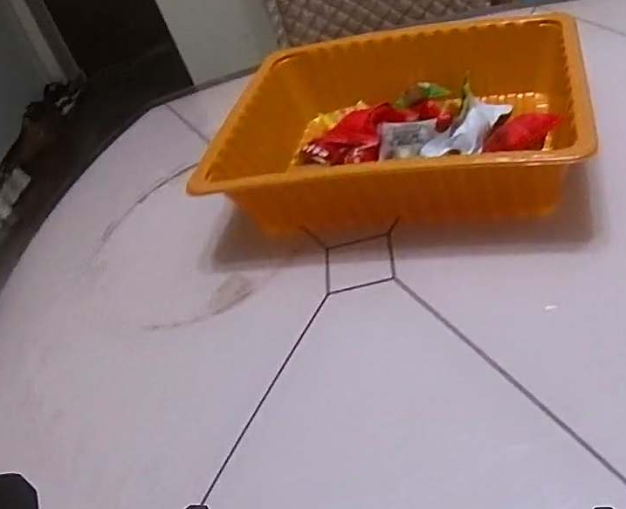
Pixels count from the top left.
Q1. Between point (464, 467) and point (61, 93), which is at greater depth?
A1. Point (61, 93) lies farther out.

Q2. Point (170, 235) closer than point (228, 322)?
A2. no

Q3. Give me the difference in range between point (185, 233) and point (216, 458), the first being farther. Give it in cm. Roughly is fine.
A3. Close to 18cm.

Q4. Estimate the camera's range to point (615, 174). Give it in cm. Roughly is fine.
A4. About 43cm from the camera.

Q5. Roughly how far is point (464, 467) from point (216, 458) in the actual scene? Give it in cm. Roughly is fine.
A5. About 15cm, straight-line.

